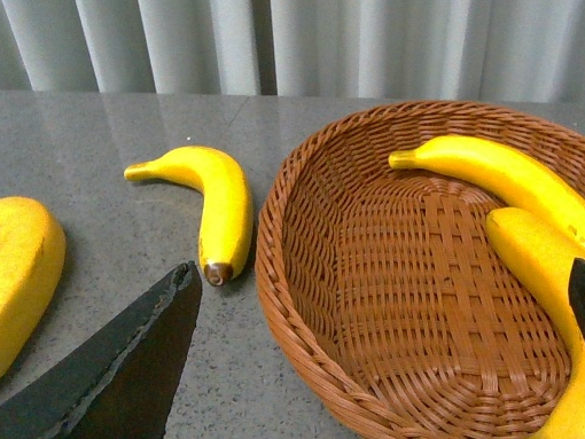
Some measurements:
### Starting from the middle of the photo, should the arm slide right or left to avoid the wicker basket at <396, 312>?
left

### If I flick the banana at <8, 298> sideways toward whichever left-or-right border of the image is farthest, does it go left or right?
right

